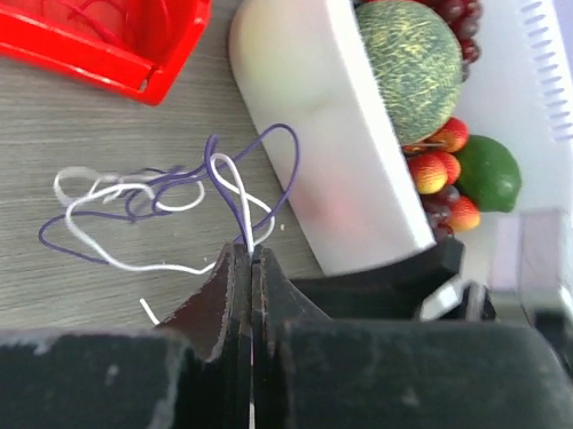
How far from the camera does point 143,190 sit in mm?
312

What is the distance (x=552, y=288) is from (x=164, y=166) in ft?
0.835

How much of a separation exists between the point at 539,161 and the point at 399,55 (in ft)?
0.757

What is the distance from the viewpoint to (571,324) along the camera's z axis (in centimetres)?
13.8

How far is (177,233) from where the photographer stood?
32.8 cm

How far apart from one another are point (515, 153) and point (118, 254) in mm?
402

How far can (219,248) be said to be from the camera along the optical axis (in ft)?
1.152

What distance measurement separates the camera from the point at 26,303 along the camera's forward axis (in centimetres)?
26.2

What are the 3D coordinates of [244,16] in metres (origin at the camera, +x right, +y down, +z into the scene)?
(-0.031, -0.146, 0.325)

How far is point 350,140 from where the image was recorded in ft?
0.914

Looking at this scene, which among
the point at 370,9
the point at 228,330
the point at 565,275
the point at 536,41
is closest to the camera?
the point at 228,330

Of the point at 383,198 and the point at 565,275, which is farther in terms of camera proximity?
the point at 383,198

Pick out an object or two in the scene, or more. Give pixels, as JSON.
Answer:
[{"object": "cables", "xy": [169, 199]}]

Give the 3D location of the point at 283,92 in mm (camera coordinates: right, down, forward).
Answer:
(-2, -85, 309)

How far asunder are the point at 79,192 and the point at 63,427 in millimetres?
282

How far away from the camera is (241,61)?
0.334 metres

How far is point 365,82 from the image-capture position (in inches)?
9.47

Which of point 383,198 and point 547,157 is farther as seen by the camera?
point 547,157
